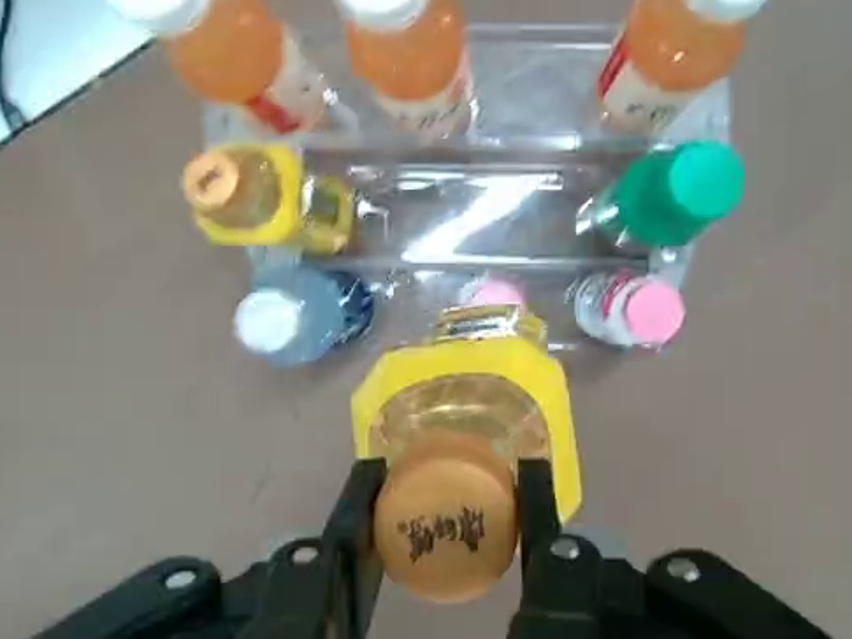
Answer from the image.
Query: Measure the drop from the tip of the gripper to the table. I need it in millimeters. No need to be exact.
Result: The tool tip's height over the table is 502 millimeters.
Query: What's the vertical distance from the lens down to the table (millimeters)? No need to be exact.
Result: The camera is 660 millimeters above the table.
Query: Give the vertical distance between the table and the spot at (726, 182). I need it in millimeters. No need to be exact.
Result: Relative to the table, the height of the spot at (726, 182) is 301 millimeters.
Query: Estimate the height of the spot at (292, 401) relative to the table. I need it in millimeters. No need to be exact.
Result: Relative to the table, the height of the spot at (292, 401) is 0 millimeters.
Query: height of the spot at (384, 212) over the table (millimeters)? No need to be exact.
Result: Relative to the table, the height of the spot at (384, 212) is 69 millimeters.
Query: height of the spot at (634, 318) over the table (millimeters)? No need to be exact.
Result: The spot at (634, 318) is 201 millimeters above the table.
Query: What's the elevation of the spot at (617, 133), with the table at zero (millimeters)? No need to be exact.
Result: Measured up from the table, the spot at (617, 133) is at 196 millimeters.
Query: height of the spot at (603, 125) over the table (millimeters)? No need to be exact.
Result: Measured up from the table, the spot at (603, 125) is at 198 millimeters.
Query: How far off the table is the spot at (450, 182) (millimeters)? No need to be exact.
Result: Relative to the table, the height of the spot at (450, 182) is 70 millimeters.
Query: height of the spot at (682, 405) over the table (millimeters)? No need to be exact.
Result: The spot at (682, 405) is 0 millimeters above the table.
